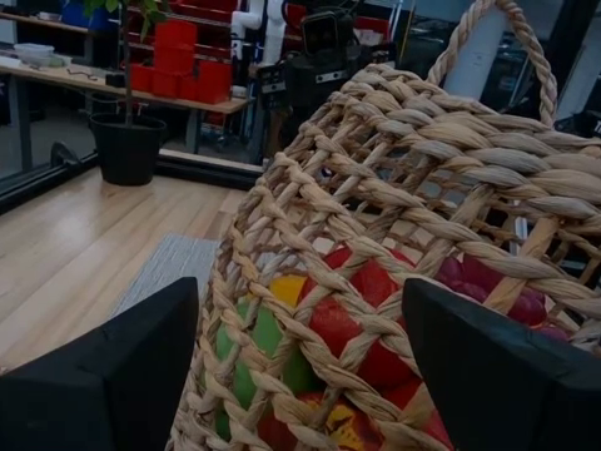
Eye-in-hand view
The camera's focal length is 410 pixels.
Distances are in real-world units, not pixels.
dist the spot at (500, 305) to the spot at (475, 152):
5 cm.
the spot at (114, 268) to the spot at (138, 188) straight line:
27 cm.
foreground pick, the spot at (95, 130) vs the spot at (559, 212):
The spot at (559, 212).
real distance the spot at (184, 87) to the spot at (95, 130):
180 cm.
